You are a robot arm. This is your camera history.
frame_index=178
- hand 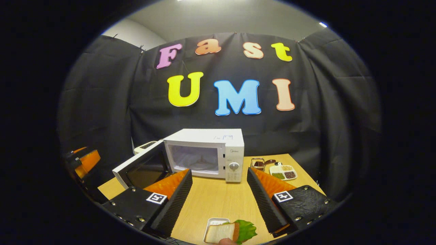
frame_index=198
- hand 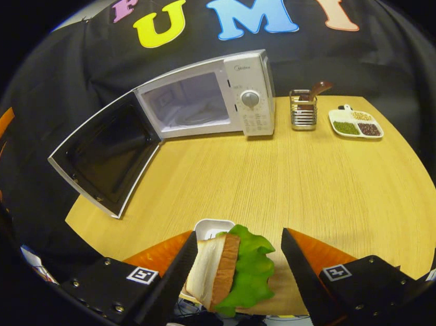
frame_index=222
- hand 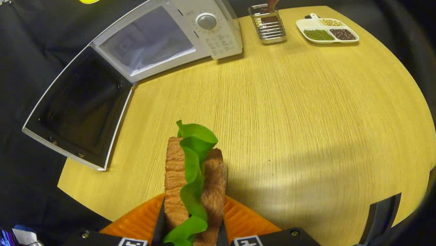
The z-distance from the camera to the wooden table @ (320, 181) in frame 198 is 279 mm.
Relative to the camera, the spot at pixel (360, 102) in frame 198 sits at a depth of 458 mm.
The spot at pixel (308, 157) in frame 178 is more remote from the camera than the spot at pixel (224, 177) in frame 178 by 234 mm.
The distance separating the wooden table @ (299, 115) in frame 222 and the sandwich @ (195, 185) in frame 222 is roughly 223 mm.
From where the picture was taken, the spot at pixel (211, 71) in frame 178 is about 788 mm away.
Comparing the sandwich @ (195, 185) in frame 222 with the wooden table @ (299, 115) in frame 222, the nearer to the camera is the sandwich.
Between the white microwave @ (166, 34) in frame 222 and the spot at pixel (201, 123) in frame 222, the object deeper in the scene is the white microwave @ (166, 34) in frame 222.
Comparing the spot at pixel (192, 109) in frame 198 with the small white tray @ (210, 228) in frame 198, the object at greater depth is the spot at pixel (192, 109) in frame 198.
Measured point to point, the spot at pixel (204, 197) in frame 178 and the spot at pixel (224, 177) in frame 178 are 157 mm apart.
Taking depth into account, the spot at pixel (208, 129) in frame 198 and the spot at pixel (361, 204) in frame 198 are 445 mm apart.
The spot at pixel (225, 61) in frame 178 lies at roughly 768 mm from the camera.
